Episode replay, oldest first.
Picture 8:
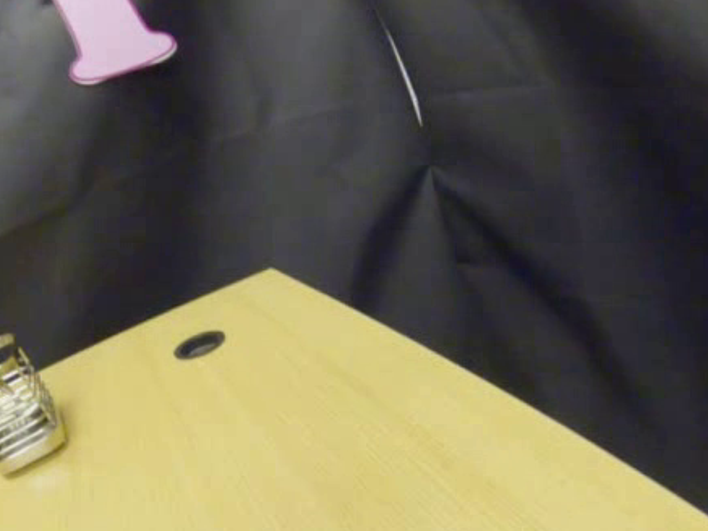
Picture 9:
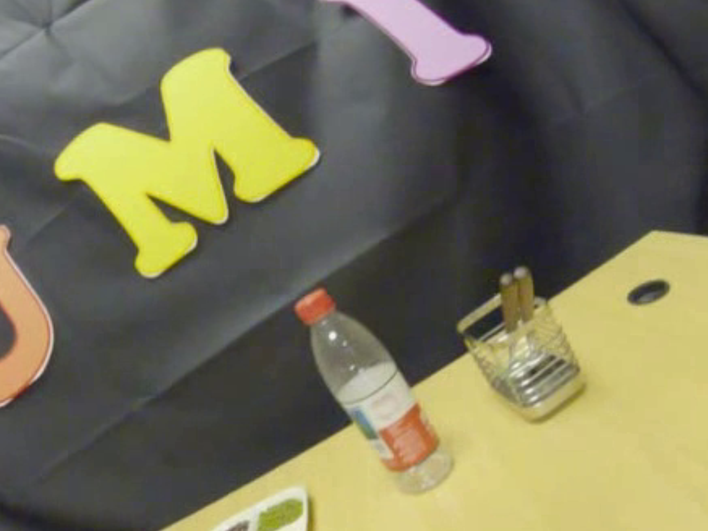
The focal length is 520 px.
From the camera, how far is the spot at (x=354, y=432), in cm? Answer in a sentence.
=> In camera coordinates, the spot at (x=354, y=432) has a depth of 72.1 cm.
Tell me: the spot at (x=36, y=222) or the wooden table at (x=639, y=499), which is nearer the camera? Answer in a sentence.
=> Out of the spot at (x=36, y=222) and the wooden table at (x=639, y=499), closest to the camera is the wooden table at (x=639, y=499).
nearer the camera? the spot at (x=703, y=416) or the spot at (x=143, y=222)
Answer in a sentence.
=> Between the spot at (x=703, y=416) and the spot at (x=143, y=222), the one more in the foreground is the spot at (x=703, y=416).
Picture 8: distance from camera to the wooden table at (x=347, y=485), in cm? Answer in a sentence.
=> Judging by eye, the wooden table at (x=347, y=485) is 28.1 cm from the camera.
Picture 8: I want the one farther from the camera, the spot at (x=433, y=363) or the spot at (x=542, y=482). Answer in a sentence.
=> From the camera's viewpoint, the farther of the spot at (x=433, y=363) and the spot at (x=542, y=482) is the spot at (x=433, y=363).
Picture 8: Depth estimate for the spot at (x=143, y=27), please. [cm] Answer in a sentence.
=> The camera sees the spot at (x=143, y=27) at a depth of 70.6 cm.
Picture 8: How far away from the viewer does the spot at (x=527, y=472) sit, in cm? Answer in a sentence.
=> Measured from the camera, the spot at (x=527, y=472) is 26.1 cm away.
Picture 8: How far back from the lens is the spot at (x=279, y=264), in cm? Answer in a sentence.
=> The camera depth at the spot at (x=279, y=264) is 87.7 cm.
